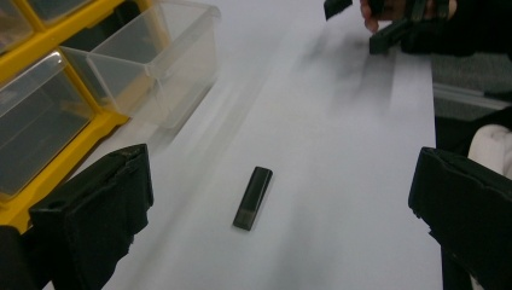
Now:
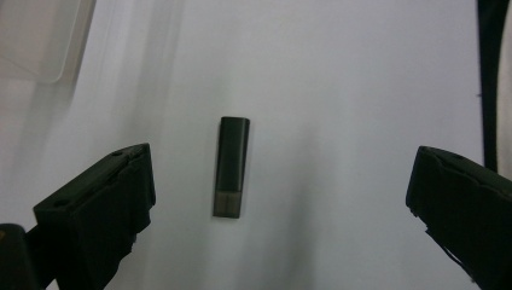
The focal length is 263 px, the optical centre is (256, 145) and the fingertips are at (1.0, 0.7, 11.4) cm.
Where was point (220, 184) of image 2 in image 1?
[244, 204]
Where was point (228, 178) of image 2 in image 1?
[251, 200]
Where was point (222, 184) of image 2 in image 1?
[245, 204]
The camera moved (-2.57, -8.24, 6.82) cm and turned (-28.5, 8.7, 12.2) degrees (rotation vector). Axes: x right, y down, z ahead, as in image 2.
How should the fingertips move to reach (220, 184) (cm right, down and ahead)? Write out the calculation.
In image 1: (244, 204)
Lens distortion: small
Without the rotation = (244, 204) rotated by (28.5, -8.7, -12.2) degrees = (201, 77)
Parallax in y = 77 - 184 = -107 px
Pixels from centre = 77 - 145 = -68 px
Depth = (focal length * move down - pixels from centre * move ahead) / parallax = (263 * (-8.24) - (-68) * 6.82) / (-107) = (-2167.12 - (-463.76)) / (-107) = -1703.36 / (-107) = 15.9 cm
Right of the camera = (x - centre x) * depth / focal length = (220 - 256) * 15.9 / 263 = -2.2 cm
Down from the camera = (y - centre y) * depth / focal length = (184 - 145) * 15.9 / 263 = 2.4 cm
Offset = (right, down, depth) - fingertips = (-2.2, 2.4, 15.9) - (1.0, 0.7, 11.4) = (-3.2, 1.7, 4.5) cm
If I closed now, would that point be between the fingertips? no
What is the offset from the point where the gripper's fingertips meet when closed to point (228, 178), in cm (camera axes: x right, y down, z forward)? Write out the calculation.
In image 1: (251, 200)
Lens distortion: small
Without the rotation = (251, 200) rotated by (28.5, -8.7, -12.2) degrees = (207, 71)
Parallax in y = 71 - 178 = -107 px
Pixels from centre = 71 - 145 = -74 px
Depth = (focal length * move down - pixels from centre * move ahead) / parallax = (263 * (-8.24) - (-74) * 6.82) / (-107) = (-2167.12 - (-504.68)) / (-107) = -1662.44 / (-107) = 15.5 cm
Right of the camera = (x - centre x) * depth / focal length = (228 - 256) * 15.5 / 263 = -1.7 cm
Down from the camera = (y - centre y) * depth / focal length = (178 - 145) * 15.5 / 263 = 1.9 cm
Offset = (right, down, depth) - fingertips = (-1.7, 1.9, 15.5) - (1.0, 0.7, 11.4) = (-2.7, 1.2, 4.1) cm
If I closed now, would that point be between the fingertips? no
